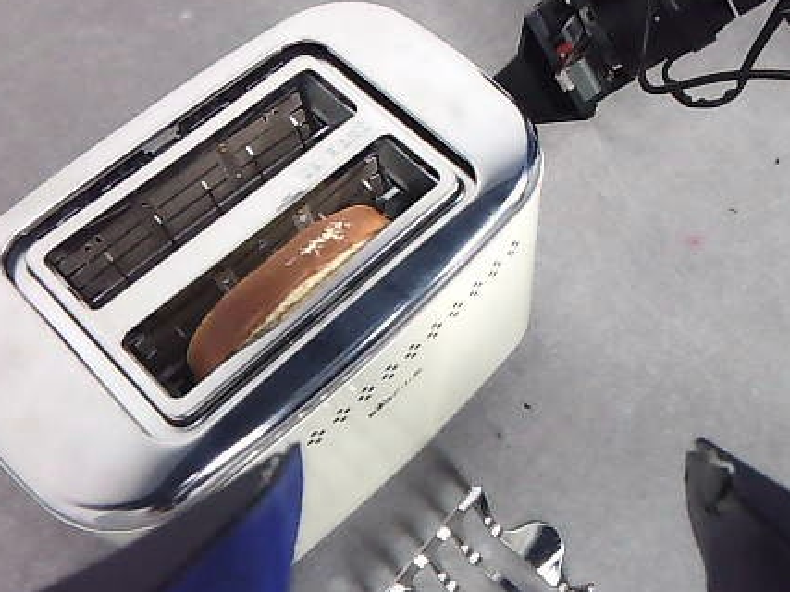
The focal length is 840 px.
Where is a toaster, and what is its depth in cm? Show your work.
Position in the image: (65, 313)
Edges: (23, 488), (510, 98)
Apparent size = √((510 - 23)² + (488 - 98)²) = 624 px
True size ≈ 25.0 cm
Distance from the camera = focal length · true size / apparent size = 840 · 25.0 / 624 = 33.7 cm
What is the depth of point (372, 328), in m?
0.328
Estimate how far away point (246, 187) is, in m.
0.405
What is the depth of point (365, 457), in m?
0.406
